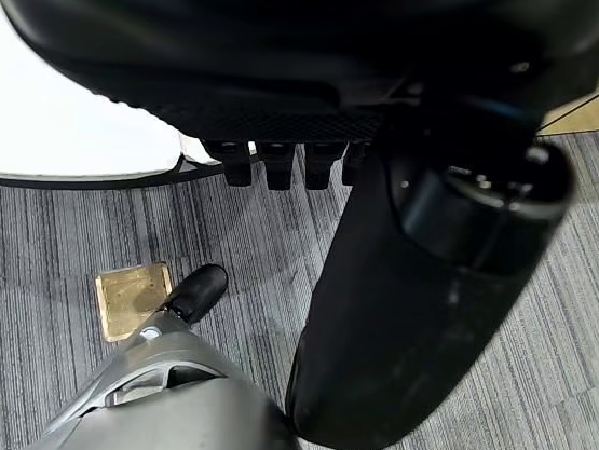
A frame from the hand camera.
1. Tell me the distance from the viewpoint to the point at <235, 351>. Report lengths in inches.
That's 24.7 in.
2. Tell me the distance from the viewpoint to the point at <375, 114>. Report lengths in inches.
That's 2.4 in.
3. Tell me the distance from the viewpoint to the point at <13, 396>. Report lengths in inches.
That's 21.6 in.
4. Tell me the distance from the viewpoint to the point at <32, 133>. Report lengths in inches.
That's 10.5 in.
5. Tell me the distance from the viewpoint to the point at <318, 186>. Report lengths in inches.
That's 6.7 in.
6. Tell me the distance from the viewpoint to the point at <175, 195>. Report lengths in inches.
That's 26.4 in.
